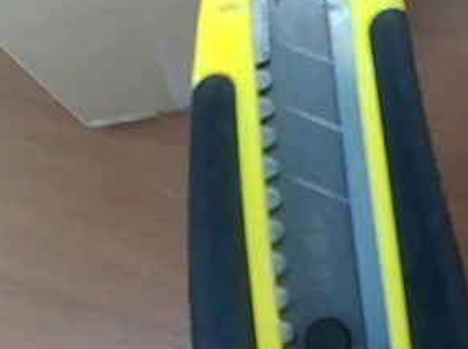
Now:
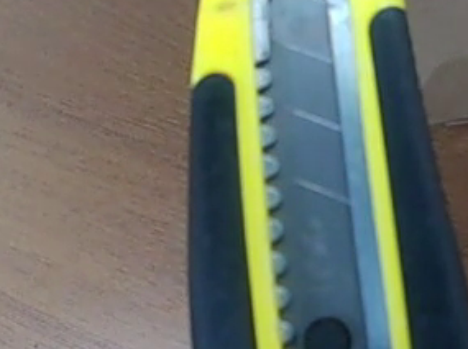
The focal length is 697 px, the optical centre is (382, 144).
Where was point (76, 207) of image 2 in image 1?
[10, 170]
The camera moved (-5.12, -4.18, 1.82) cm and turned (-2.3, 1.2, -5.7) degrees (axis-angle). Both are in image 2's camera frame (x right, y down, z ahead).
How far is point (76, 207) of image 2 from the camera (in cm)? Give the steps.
In image 1: (10, 170)
Lens distortion: too large to triangulate
Estimated depth ≈ 25.8 cm
